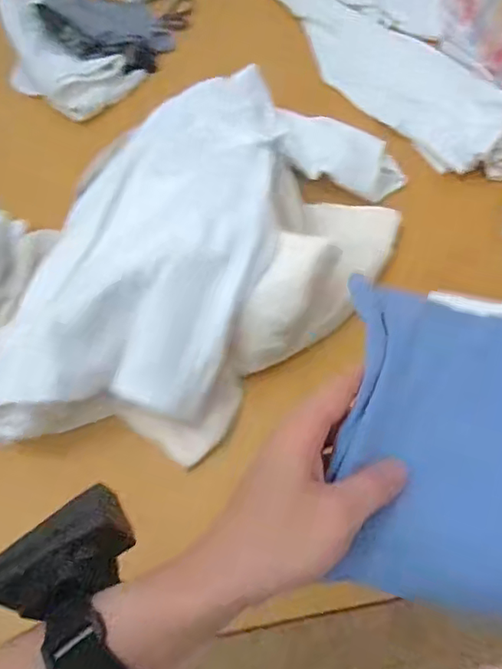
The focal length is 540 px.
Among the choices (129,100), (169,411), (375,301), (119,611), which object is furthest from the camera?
(129,100)

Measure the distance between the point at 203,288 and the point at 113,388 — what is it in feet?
0.443

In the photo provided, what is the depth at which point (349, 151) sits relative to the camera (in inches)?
26.60

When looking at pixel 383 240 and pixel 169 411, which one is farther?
pixel 383 240

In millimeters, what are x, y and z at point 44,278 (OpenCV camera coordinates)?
(-219, -59, 564)

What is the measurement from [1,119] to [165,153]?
0.426m

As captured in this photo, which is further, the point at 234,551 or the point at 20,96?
the point at 20,96

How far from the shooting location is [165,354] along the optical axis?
20.87 inches

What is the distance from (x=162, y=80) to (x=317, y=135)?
1.140ft

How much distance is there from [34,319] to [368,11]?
29.43 inches

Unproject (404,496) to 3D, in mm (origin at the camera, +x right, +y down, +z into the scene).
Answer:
(77, 82, 278)

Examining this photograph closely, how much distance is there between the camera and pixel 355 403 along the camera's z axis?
0.935ft

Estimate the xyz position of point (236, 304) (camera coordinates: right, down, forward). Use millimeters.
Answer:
(-15, -30, 533)

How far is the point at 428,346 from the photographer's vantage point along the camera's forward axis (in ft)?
1.022

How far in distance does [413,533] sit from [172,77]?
2.697 feet

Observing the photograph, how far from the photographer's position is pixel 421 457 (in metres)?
0.286

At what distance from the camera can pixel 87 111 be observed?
843mm

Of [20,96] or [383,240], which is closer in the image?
[383,240]

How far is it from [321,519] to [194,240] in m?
0.355

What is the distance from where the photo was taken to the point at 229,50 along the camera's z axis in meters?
0.884

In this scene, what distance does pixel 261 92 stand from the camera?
2.223 ft

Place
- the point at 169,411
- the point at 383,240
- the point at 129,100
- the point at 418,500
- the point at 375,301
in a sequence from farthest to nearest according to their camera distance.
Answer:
the point at 129,100 > the point at 383,240 > the point at 169,411 > the point at 375,301 > the point at 418,500

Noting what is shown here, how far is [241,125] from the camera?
2.185 ft
